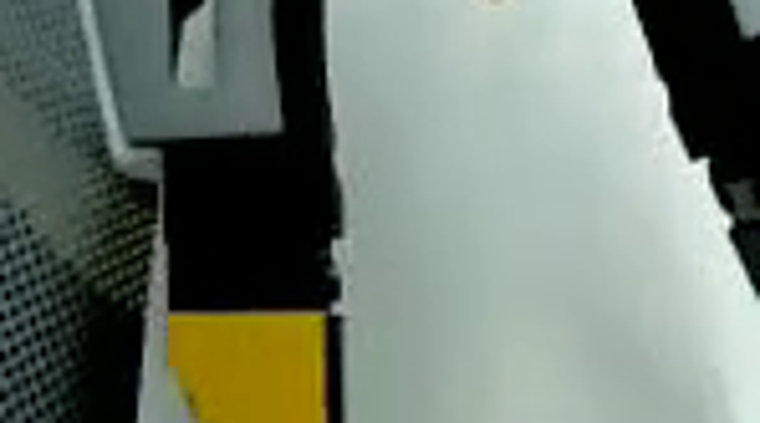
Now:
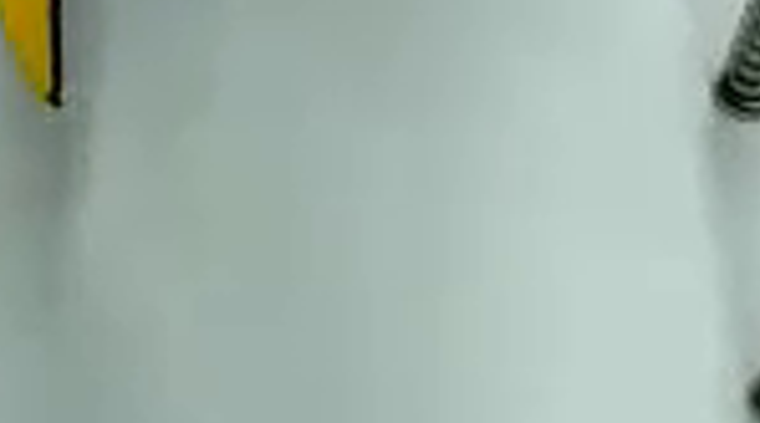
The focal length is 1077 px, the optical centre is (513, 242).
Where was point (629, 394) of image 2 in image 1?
out of view
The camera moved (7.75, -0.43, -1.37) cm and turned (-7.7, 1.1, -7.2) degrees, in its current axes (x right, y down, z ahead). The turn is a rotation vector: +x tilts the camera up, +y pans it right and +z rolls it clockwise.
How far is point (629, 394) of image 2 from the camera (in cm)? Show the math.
In image 1: out of view, so can't triangulate
Depth ≈ 23.0 cm
